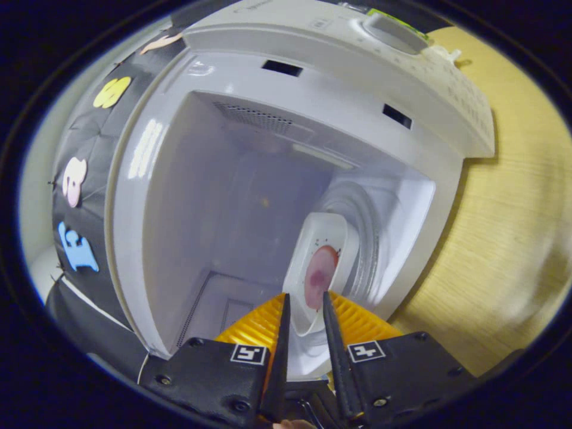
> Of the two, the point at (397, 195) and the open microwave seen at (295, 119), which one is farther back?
The point at (397, 195) is the farther one.
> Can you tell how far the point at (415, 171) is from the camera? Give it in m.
0.10 metres.
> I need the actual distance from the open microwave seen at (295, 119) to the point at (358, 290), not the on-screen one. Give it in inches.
About 7 inches.
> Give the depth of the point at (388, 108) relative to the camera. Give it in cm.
It's about 9 centimetres away.
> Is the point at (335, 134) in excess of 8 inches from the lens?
nope
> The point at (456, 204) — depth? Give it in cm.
Its depth is about 12 centimetres.
